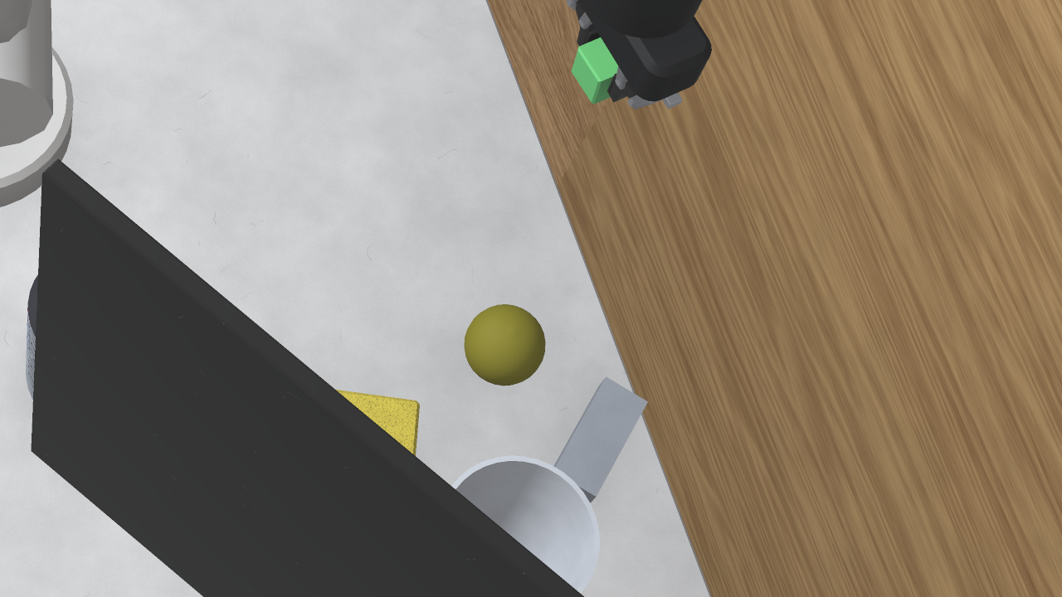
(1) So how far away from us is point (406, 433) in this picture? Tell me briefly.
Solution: Approximately 117.3 cm.
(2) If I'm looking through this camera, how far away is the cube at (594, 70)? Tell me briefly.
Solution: That's 122.0 cm.
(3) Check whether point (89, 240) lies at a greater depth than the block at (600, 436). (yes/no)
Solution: no
